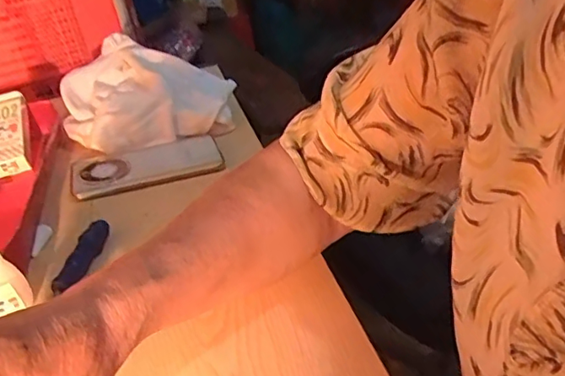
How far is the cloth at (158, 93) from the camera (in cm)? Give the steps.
Endpoints: (60, 87), (235, 87)
Real span ≈ 22.4 cm
Span in pixels = 235 - 60 = 175 px
Focal length ≈ 540 px
Distance from the camera = focal length × real span / span in pixels = 540 × 22.4 / 175 = 69.1 cm
